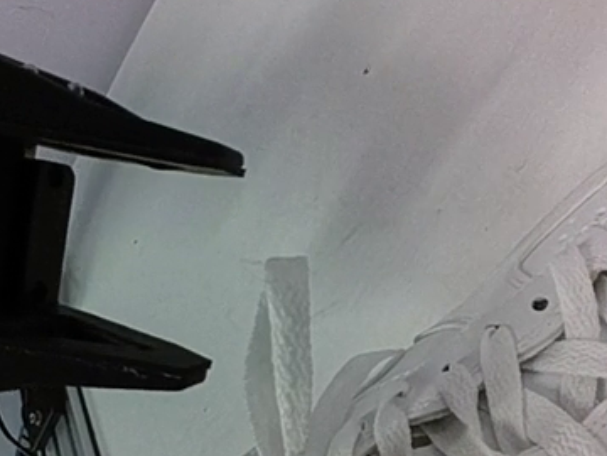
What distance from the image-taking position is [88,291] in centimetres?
48.8

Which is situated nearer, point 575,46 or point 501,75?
point 575,46

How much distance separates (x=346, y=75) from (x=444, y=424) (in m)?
0.226

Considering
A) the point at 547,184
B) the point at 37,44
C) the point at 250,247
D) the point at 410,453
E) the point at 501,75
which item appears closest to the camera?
the point at 410,453

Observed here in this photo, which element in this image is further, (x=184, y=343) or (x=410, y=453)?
(x=184, y=343)

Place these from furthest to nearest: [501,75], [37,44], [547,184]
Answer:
[37,44] → [501,75] → [547,184]

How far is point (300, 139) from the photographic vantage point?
1.054 ft

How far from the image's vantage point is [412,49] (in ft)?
0.907

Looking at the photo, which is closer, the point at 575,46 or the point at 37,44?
the point at 575,46

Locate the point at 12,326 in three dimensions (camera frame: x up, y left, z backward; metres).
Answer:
(-0.026, 0.081, -0.146)

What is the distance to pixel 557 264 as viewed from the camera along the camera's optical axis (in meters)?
0.125

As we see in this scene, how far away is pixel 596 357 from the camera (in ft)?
0.354

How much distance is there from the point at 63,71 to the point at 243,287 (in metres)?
0.378

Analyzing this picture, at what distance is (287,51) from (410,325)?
19.7 centimetres

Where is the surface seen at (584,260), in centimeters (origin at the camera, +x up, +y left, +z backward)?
(-0.6, -6.3, -12.1)

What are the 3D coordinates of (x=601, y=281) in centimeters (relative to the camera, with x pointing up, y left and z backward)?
(-1.0, -6.8, -12.1)

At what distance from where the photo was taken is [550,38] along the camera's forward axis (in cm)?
22.0

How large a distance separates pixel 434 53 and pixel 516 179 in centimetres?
8.1

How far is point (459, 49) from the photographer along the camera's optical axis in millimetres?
254

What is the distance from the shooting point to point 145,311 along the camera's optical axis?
0.401 metres

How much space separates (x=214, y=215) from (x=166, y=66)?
7.37 inches

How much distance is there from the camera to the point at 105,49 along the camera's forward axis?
0.567 m

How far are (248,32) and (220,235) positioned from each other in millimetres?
147
